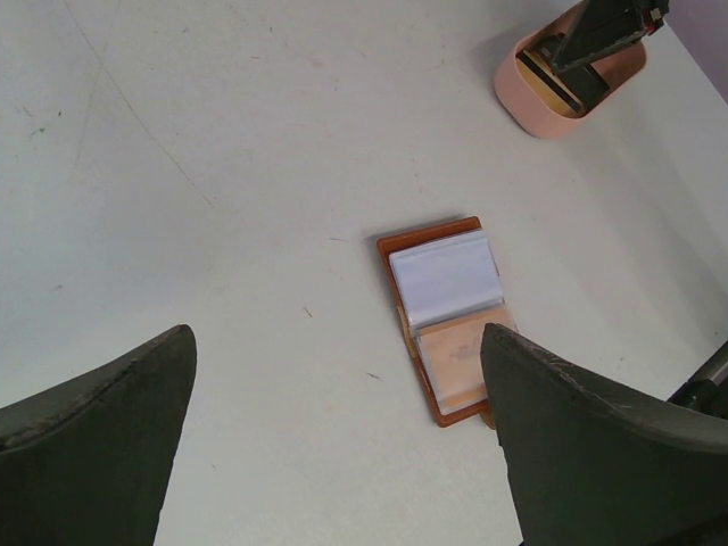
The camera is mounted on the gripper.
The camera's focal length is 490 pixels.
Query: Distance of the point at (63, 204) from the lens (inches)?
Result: 13 inches.
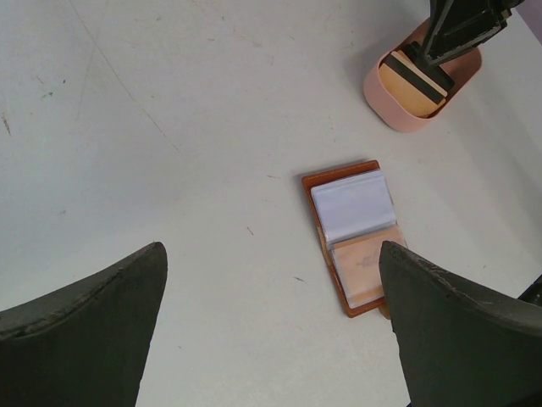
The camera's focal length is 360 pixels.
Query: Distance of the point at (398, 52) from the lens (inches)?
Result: 18 inches.
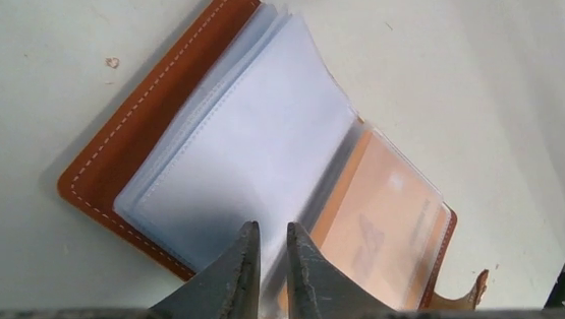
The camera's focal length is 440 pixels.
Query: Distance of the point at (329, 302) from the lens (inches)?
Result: 3 inches.
